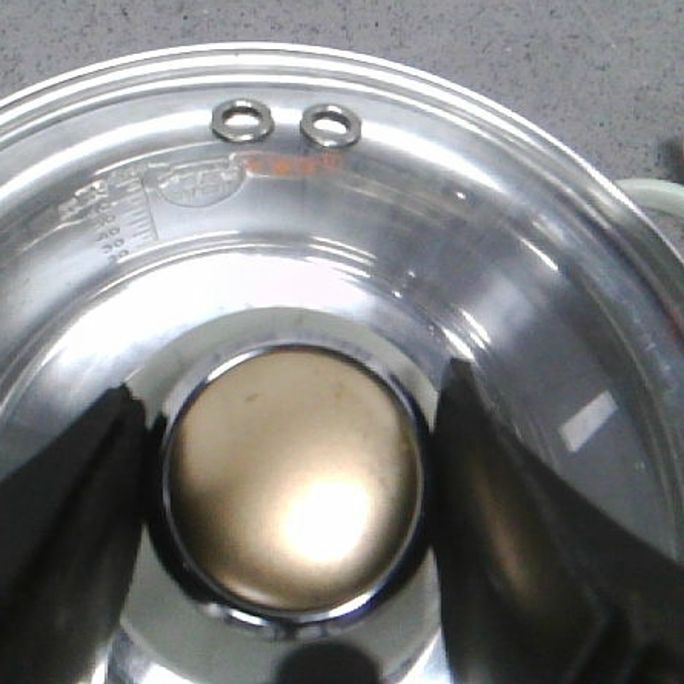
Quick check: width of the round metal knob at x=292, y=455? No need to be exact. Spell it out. Four centimetres.
